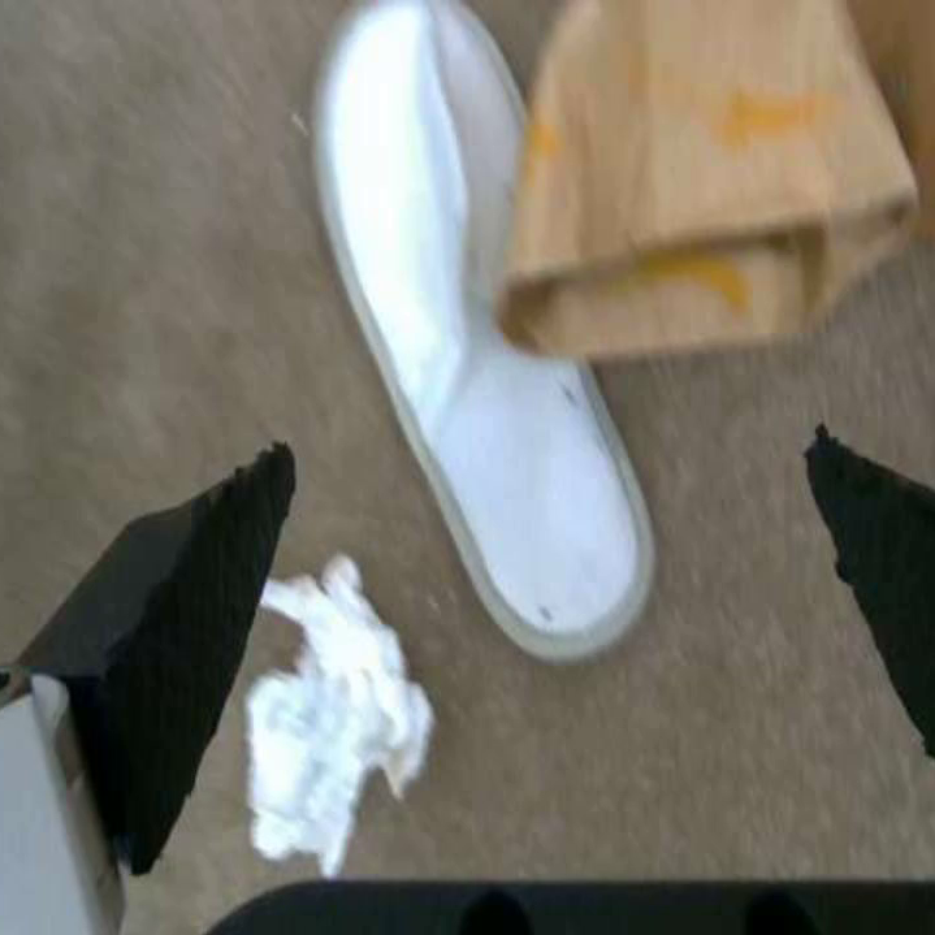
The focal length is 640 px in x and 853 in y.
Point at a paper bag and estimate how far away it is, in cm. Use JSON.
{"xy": [718, 177], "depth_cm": 26.5}
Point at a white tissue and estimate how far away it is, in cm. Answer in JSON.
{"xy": [345, 717], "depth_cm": 28.8}
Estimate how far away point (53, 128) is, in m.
0.34
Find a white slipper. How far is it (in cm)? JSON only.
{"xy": [510, 431], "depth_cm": 30.1}
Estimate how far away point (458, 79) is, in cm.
32.4
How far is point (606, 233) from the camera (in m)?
0.26
